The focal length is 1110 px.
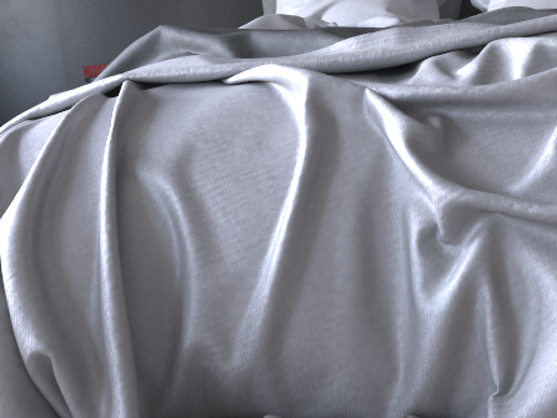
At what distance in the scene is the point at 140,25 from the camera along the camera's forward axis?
502 cm

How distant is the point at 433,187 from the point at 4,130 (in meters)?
1.17

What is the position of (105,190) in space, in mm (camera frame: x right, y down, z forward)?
(-321, -37, 2128)

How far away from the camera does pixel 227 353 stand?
2021mm

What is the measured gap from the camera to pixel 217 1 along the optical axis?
4.90 metres

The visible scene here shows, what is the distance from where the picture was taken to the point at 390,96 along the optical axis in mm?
2091

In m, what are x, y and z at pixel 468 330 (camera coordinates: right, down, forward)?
(0.33, 0.21, 1.91)

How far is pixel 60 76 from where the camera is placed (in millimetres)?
5161

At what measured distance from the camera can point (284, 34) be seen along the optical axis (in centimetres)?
265

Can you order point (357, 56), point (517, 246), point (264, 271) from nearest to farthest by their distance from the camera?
point (517, 246)
point (264, 271)
point (357, 56)

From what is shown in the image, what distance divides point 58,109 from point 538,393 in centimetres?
133

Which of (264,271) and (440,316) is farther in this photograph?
(264,271)

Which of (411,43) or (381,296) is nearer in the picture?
(381,296)

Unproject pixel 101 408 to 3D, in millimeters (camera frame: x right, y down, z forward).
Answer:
(-302, 344, 1991)

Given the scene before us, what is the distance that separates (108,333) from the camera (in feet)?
6.54

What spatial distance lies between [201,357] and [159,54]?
106 centimetres

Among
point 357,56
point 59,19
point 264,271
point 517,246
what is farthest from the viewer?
point 59,19

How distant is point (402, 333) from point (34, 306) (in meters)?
0.65

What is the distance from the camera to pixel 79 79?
514 centimetres

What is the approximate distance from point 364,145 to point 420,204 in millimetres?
176

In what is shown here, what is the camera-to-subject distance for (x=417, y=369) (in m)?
1.94

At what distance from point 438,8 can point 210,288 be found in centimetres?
257
